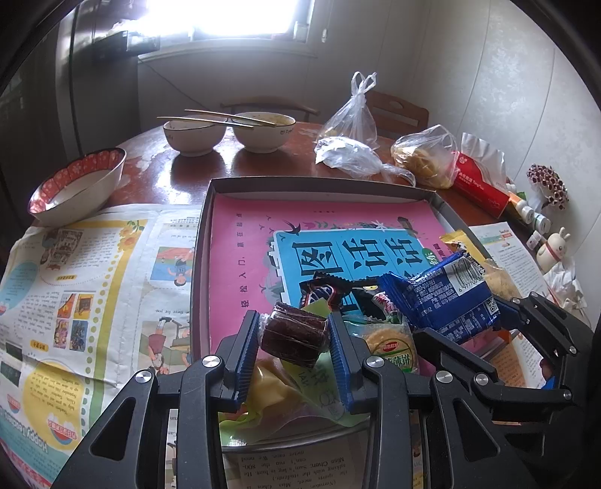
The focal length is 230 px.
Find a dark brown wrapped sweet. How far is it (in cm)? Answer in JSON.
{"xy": [293, 337], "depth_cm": 10.2}
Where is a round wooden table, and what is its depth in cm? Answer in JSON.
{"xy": [195, 177], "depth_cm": 29.4}
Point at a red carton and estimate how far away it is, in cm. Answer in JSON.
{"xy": [481, 188], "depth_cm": 38.2}
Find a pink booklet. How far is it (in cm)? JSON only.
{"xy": [248, 256], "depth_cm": 19.1}
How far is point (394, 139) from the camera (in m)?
1.031
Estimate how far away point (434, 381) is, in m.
0.062
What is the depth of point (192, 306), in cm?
12.2
